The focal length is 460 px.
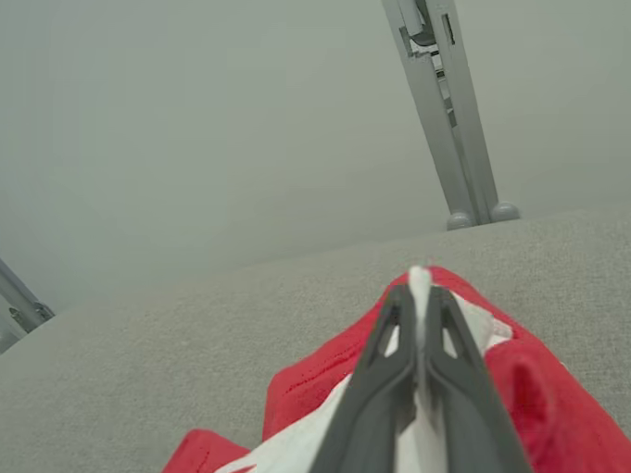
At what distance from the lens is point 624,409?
0.555 ft

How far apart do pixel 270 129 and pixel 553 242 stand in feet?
1.60

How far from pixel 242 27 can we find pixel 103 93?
0.27m

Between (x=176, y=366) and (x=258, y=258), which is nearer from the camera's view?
(x=176, y=366)

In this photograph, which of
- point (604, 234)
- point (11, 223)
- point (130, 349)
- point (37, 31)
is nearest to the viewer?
point (604, 234)

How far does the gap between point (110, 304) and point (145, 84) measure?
1.140 feet

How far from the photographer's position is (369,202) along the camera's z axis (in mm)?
708

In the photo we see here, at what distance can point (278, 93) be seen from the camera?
0.67 m

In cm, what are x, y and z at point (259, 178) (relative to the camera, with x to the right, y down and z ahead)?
(-8.4, -9.1, 75.4)

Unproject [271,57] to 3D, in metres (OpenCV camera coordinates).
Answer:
(-0.055, -0.237, 0.640)

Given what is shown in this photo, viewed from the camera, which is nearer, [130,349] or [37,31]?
[130,349]

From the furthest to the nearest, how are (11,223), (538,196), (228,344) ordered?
(11,223)
(538,196)
(228,344)

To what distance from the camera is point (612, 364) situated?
0.623 feet

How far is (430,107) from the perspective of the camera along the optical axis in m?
0.60

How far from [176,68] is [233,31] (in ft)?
0.36

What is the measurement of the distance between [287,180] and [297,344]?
0.46 metres

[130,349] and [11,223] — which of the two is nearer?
[130,349]

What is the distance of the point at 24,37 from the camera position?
0.76 meters

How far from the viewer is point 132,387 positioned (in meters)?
0.36

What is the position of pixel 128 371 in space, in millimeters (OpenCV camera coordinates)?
(-144, 106, 382)

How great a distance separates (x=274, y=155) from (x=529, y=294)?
1.725 ft

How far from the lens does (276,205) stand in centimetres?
77.1

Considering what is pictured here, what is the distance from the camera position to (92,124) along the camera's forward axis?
2.649 ft
